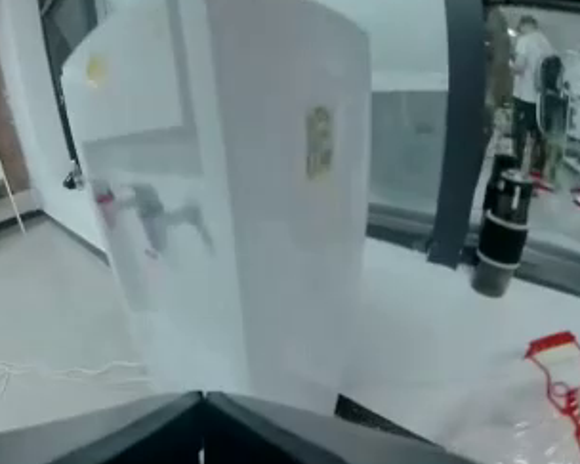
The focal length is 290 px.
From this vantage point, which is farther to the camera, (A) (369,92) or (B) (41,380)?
(B) (41,380)

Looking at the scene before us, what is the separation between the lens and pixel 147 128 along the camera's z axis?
0.663ft

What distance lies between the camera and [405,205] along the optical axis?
34.54 inches

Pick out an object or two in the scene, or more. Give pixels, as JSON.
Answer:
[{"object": "water dispenser", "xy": [233, 199]}]

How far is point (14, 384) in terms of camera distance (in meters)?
0.627

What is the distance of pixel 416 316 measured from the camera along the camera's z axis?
57.2 centimetres

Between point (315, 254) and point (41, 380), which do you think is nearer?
point (315, 254)

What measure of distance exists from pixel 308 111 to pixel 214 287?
0.172m

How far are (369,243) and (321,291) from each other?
20.96 inches

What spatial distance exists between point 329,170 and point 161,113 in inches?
6.88

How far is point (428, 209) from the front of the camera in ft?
2.774

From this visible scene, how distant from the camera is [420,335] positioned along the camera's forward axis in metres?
0.527

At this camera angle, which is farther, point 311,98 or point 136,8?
point 311,98

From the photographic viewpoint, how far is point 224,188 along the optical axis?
18.7 centimetres

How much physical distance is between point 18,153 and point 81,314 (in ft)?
8.171

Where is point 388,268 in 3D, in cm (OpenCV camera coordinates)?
(24.6, 8.7, 72.8)

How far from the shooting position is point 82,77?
23.2cm

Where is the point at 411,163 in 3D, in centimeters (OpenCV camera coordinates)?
(34.3, -19.1, 81.5)
